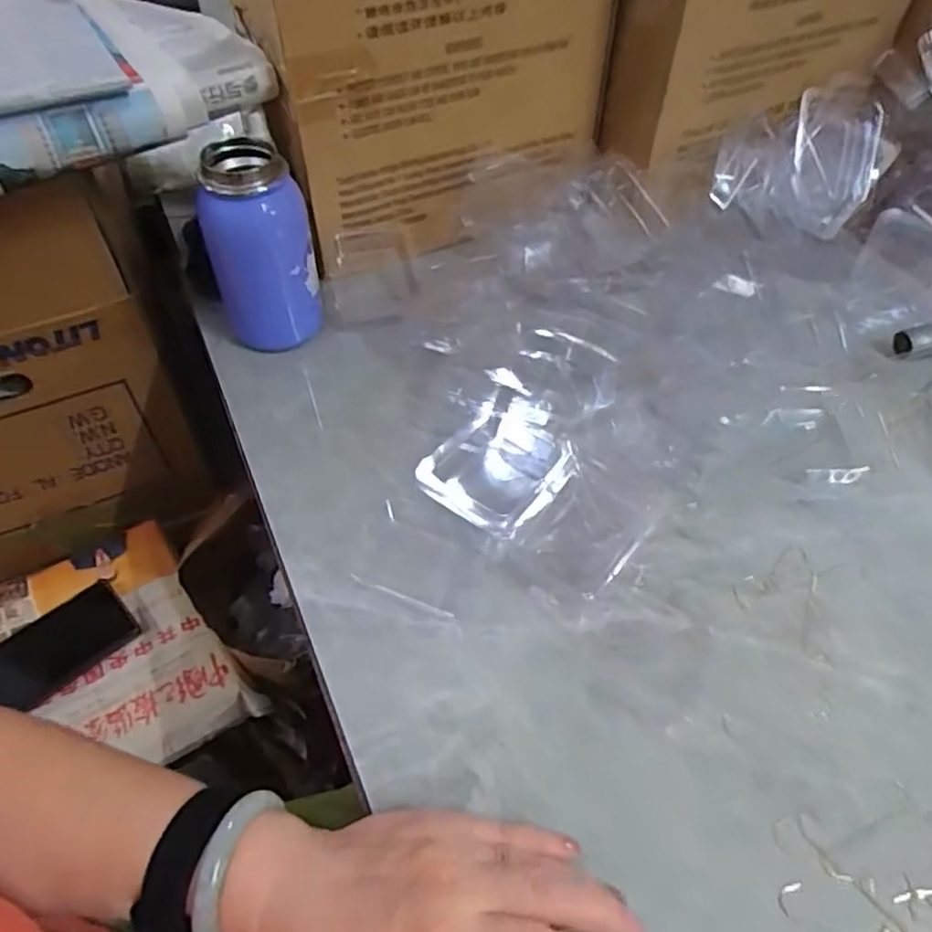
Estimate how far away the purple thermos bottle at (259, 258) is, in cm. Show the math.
Endpoints: (231, 138), (287, 351)
True size ≈ 16.4 cm
Size in pixels = √((287 − 231)² + (351 − 138)²) = 220 px
Focal length ≈ 680 px
Depth = focal length × true size ÷ size in pixels = 680 × 16.4 ÷ 220 = 50.7 cm
